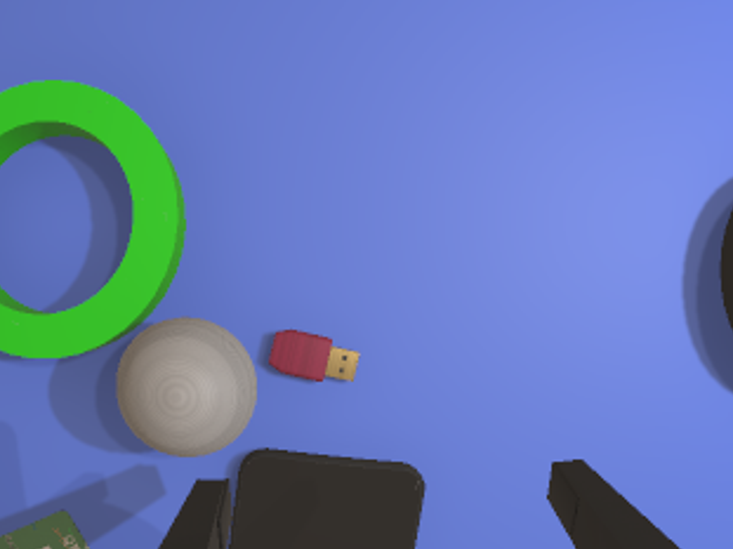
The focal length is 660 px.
Looking at this photo, what's the depth of pixel (729,418) in centimeters? 29.5
How far does the camera sit from the ball @ (187,387) in centimeters? 20.9
From the USB stick @ (312,356), how far is the phone @ (314,533) in centimeters? 7.4
I'd like to know the distance between the ball @ (187,387) and pixel (616,354). (Unit: centimeters) 18.8
Looking at this photo, is the phone @ (314,533) farther from the camera than pixel (701,20)? (yes/no) No
So how far away from us is the USB stick @ (312,356) in this picture in centimeters? 26.0
What distance separates pixel (324,104) from the camera in centimeters? 27.2
Measure how much further back pixel (253,227) is relative to pixel (29,326). (Unit: centimeters) 3.8
